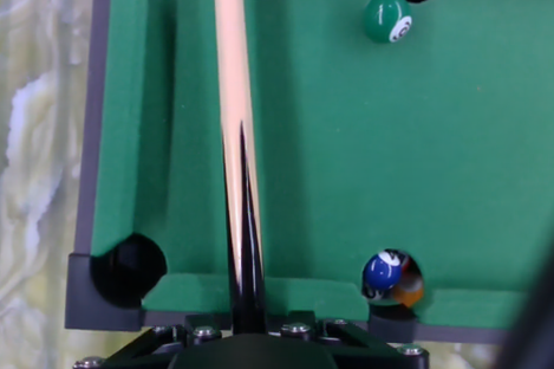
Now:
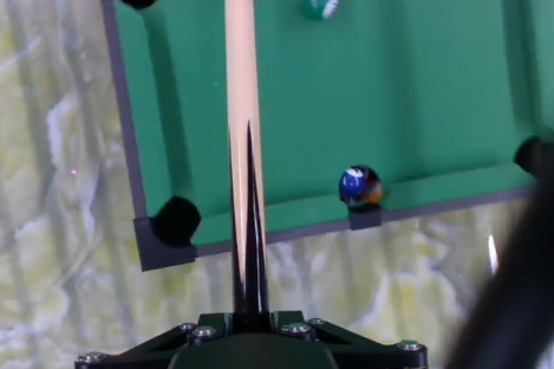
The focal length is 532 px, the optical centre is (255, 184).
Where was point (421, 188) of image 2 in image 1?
[478, 303]
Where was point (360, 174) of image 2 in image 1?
[397, 262]
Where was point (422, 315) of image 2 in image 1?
out of view
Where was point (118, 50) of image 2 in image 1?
[105, 23]
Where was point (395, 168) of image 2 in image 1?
[447, 268]
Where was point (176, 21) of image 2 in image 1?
[194, 6]
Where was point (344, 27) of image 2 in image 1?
[416, 61]
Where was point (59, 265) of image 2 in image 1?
out of view
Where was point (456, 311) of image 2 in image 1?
out of view
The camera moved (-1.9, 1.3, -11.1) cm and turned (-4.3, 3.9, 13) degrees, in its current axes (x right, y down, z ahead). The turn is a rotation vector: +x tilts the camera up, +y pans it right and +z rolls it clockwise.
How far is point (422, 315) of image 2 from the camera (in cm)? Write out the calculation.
In image 1: out of view, so can't triangulate
Depth: about 48.9 cm
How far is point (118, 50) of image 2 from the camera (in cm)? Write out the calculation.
In image 1: (105, 23)
Lens distortion: small
Without the rotation = (105, 23) rotated by (4.3, -3.9, -13) degrees = (22, 19)
Parallax in x = 22 - 118 = -96 px
Pixels from centre = 22 - 255 = -233 px
Depth = (focal length * move right - pixels from centre * move ahead) / parallax = (532 * (-1.9) - (-233) * (-11.1)) / (-96) = (-1010.8 - 2586.3) / (-96) = -3597.1 / (-96) = 37.5 cm
